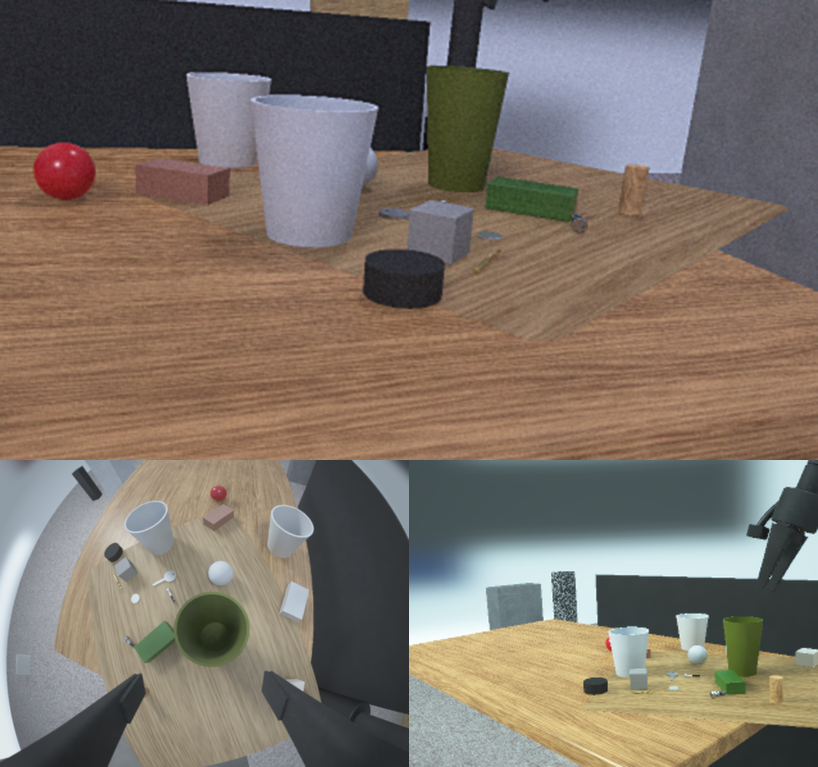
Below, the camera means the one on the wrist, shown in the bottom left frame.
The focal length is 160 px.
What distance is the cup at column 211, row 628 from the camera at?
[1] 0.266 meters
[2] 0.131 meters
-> [1] 0.266 meters
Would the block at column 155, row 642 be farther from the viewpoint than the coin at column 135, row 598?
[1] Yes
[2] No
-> [2] No
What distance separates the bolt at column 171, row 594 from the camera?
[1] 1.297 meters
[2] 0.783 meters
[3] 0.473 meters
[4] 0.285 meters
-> [4] 0.285 meters
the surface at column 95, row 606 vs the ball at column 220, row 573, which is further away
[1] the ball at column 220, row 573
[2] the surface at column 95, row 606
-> [2] the surface at column 95, row 606
